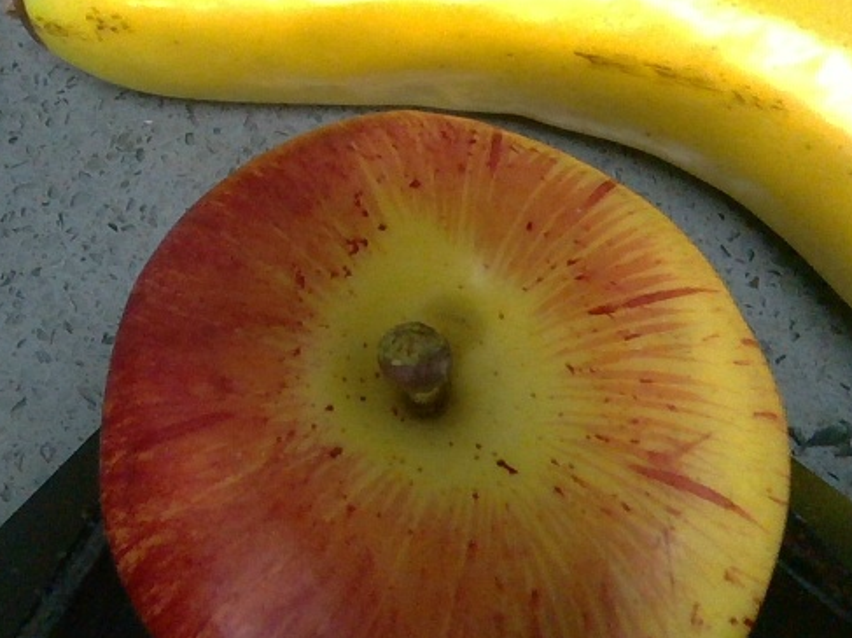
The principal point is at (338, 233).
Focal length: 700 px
the fingertips are the origin. camera axes are x right, y down, z forward. where is the apple, in m?
(0.001, -0.006, -0.035)
